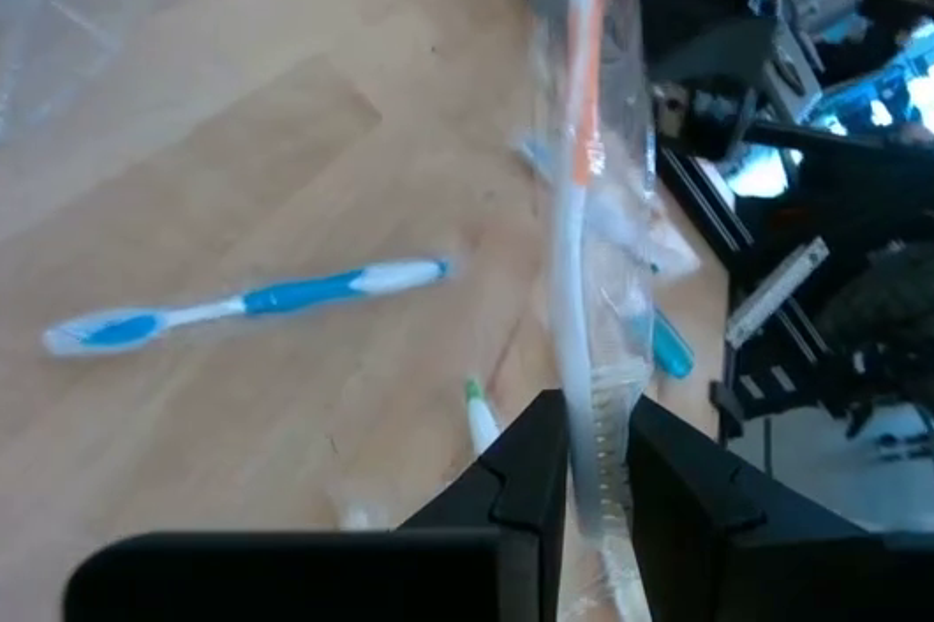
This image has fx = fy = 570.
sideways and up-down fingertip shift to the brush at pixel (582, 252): Left: 0.001 m; up: 0.028 m
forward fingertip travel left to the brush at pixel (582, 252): 0.012 m
